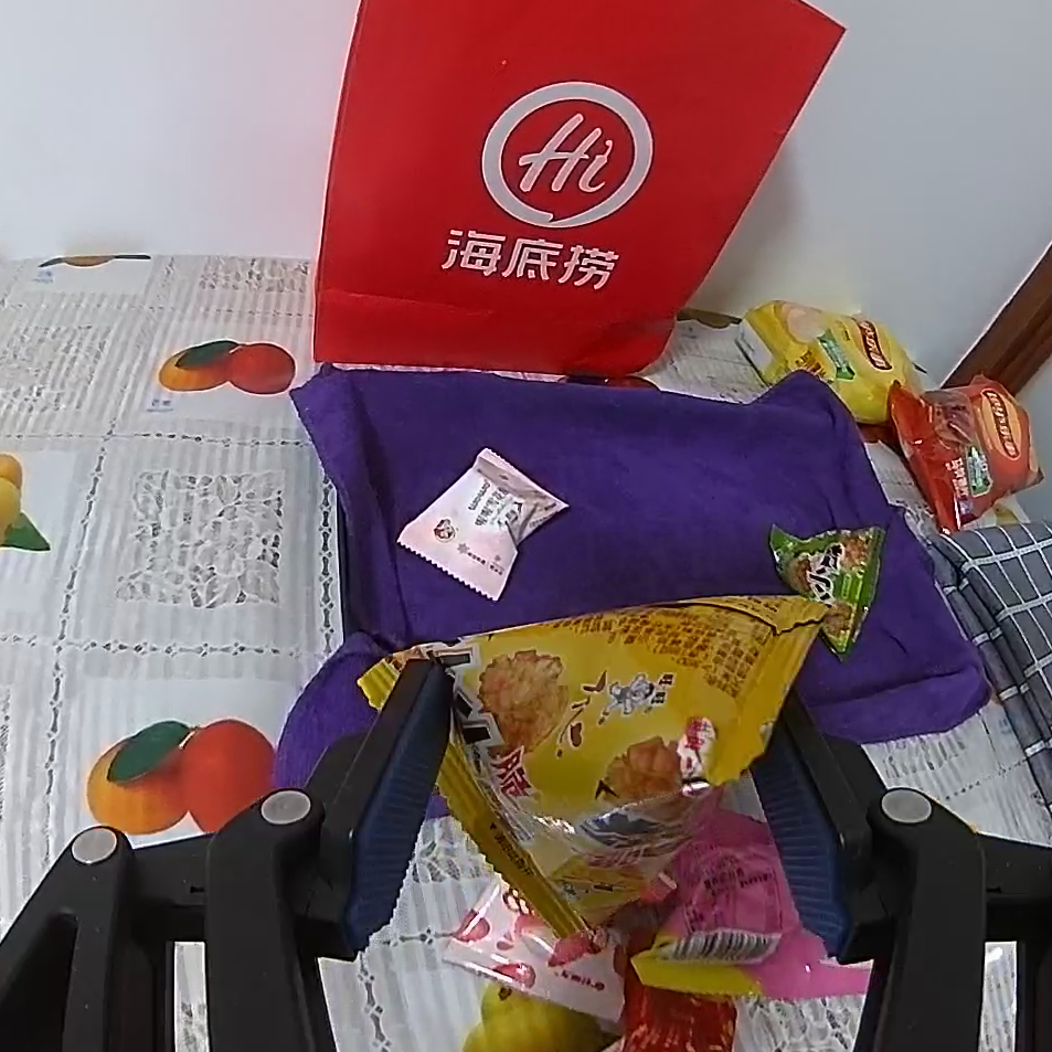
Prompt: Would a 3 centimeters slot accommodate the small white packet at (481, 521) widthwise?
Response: nope

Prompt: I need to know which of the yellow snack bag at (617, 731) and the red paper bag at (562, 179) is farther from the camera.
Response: Farther: the red paper bag

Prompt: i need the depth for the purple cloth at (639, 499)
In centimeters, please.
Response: 38.6 centimeters from the camera.

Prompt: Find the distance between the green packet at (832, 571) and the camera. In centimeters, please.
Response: Its depth is about 34.5 centimeters.

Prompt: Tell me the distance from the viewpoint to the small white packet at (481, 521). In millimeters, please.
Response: Close to 317 millimeters.

